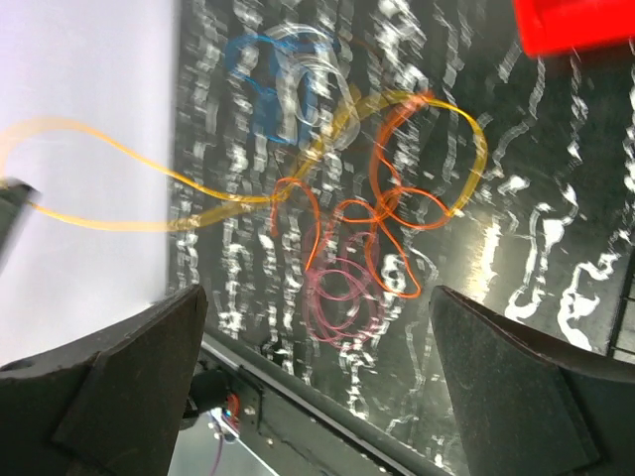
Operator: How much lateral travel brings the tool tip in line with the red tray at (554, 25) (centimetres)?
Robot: Close to 16.2 cm to the right.
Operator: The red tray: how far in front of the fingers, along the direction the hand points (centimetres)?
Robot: 20.2 cm from the fingertips.
